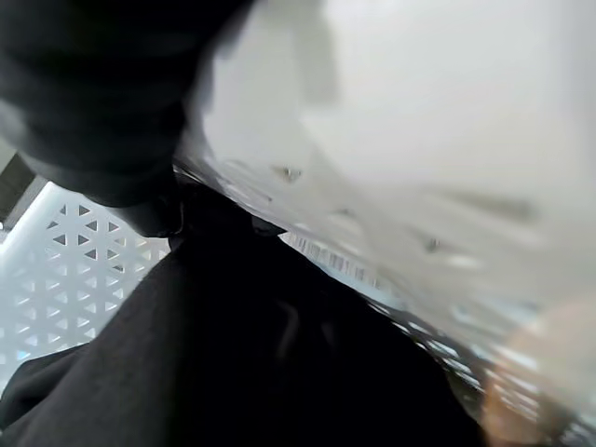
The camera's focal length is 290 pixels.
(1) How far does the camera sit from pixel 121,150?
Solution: about 6.8 centimetres
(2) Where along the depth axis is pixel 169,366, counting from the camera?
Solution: about 6.9 centimetres
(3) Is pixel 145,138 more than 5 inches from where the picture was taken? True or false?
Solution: false
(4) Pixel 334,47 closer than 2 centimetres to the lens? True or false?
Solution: false
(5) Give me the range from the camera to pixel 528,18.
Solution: about 2.6 centimetres
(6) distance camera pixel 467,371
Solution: about 7.7 centimetres
